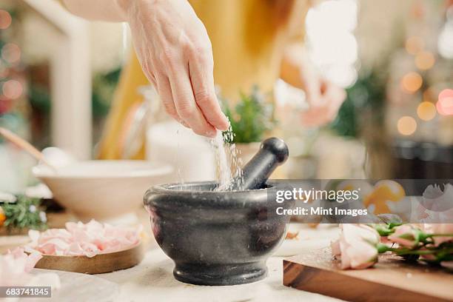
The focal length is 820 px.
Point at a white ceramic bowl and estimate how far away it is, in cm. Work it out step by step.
Position in the image: (102, 186)
Edge pixels: (38, 178), (167, 180)
Span in the image = √((167 - 38)² + (180 - 178)²) = 129 px
Physical span ≈ 16.6 cm
Depth = focal length · physical span / span in the image = 820 · 16.6 / 129 = 105.5 cm
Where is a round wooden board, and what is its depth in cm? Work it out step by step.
Position in the image: (94, 261)
Edge pixels: (35, 266), (142, 257)
Span in the image = √((142 - 35)² + (266 - 257)²) = 107 px
Physical span ≈ 10.9 cm
Depth = focal length · physical span / span in the image = 820 · 10.9 / 107 = 83.5 cm
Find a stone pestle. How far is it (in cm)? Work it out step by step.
Position in the image: (261, 166)
Edge pixels: (234, 190), (284, 142)
Span in the image = √((284 - 234)² + (190 - 142)²) = 69 px
Physical span ≈ 7.3 cm
Depth = focal length · physical span / span in the image = 820 · 7.3 / 69 = 86.8 cm
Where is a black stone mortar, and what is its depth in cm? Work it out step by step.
Position in the image: (220, 224)
Edge pixels: (164, 251), (293, 200)
Span in the image = √((293 - 164)² + (251 - 200)²) = 139 px
Physical span ≈ 13.2 cm
Depth = focal length · physical span / span in the image = 820 · 13.2 / 139 = 77.9 cm
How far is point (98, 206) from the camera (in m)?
1.064
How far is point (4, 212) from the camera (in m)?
1.001
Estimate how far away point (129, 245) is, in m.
0.870
